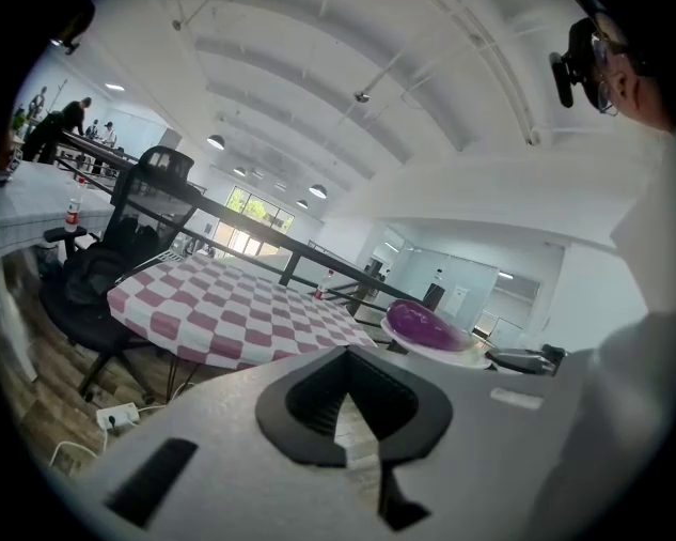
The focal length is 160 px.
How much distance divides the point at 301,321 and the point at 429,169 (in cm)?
361.8

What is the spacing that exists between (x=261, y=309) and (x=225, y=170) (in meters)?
7.773

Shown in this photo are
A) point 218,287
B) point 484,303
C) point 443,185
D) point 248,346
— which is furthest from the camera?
point 484,303

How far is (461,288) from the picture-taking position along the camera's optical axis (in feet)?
11.179

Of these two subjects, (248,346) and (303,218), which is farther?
(303,218)

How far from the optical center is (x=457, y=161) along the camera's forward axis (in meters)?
2.119

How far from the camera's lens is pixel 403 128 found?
2489 mm

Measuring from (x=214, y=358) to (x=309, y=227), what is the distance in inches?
283.27

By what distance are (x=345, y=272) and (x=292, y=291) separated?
45.9 cm

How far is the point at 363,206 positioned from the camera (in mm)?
4511

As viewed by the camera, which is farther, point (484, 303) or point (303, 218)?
point (303, 218)

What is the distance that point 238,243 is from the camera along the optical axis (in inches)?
245.16

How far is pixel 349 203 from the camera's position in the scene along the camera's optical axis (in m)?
5.410

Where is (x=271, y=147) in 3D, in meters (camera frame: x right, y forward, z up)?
(-2.308, 4.598, 4.273)

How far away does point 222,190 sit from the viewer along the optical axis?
5.749m

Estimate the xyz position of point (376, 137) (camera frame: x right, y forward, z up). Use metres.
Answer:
(0.860, 3.023, 3.038)

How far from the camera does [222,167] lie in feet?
17.354

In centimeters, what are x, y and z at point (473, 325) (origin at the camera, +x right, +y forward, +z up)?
(301.0, 285.7, -122.9)

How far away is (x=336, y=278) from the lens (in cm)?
316.4

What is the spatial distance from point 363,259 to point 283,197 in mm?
4809

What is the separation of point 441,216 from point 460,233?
67.98 inches

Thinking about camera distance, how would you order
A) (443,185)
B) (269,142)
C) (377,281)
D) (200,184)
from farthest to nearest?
(200,184) → (269,142) → (443,185) → (377,281)

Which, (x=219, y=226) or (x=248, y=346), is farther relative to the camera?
(x=219, y=226)
